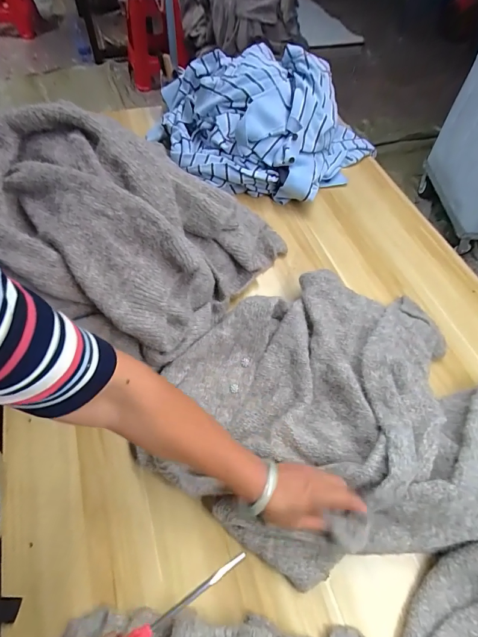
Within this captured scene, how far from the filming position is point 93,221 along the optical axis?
0.511m

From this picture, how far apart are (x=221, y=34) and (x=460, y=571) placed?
2420 millimetres

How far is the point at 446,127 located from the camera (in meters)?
1.802

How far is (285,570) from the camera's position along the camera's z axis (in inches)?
17.92

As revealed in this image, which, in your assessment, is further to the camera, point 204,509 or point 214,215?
point 214,215

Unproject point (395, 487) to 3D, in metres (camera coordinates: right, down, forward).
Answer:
(0.197, 0.213, 0.426)

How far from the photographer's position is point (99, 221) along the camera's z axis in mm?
514

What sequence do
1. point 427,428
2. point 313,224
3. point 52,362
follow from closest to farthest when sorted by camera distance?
point 52,362
point 427,428
point 313,224

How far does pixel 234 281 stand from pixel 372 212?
45.5cm

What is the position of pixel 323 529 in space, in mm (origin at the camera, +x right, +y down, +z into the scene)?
(109, 273, 437)

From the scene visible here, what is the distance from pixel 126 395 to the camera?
0.340m

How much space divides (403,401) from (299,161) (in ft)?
2.013

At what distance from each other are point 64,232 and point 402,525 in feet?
2.085

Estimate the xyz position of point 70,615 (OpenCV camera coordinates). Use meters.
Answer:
(-0.220, 0.386, 0.440)

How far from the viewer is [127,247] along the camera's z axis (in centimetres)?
53.8

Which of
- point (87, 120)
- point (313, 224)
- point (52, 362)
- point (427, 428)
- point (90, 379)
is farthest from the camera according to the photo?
point (313, 224)

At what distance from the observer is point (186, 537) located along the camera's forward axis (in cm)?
49.1

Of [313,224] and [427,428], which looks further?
[313,224]

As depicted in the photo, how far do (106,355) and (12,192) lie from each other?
16.56 inches

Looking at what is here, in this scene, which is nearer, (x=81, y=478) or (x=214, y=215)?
(x=81, y=478)

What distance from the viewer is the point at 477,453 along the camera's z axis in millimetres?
454

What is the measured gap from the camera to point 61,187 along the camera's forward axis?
0.522 meters

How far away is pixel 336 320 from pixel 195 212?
32.5 cm
